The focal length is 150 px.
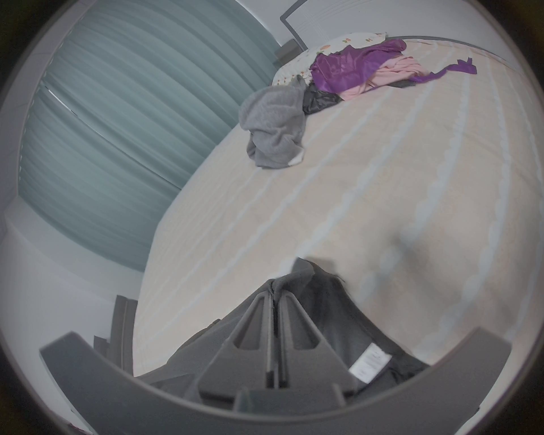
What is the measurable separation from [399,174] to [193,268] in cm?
41.3

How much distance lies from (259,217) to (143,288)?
35.03 inches

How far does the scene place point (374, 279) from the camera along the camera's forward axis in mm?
106

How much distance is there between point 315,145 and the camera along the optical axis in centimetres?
24.6

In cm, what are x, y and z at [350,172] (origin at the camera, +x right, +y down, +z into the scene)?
(10.2, -5.8, 17.2)

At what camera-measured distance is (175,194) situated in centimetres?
134.0

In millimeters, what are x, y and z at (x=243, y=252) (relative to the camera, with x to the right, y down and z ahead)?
(-44, 55, 228)

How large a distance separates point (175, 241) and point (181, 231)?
2.10 inches

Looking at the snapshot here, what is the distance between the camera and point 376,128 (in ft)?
0.571

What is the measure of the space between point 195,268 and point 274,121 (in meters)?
0.353

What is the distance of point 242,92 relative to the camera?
103.4 cm

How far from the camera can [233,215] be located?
304mm

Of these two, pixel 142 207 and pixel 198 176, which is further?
pixel 142 207

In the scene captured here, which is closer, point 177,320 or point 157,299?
point 177,320

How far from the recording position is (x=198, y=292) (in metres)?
0.254

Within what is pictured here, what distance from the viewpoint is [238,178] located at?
1.242 ft

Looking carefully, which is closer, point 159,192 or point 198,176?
point 198,176

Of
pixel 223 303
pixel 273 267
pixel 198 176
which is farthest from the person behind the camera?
pixel 198 176

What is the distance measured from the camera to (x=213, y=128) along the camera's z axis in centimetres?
113.7

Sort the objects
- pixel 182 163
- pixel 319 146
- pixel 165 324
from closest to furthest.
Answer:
1. pixel 319 146
2. pixel 165 324
3. pixel 182 163

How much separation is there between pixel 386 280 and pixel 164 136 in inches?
61.94

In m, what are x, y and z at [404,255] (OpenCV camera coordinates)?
(0.115, 0.033, 0.098)

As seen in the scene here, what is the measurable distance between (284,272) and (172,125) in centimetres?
146.5
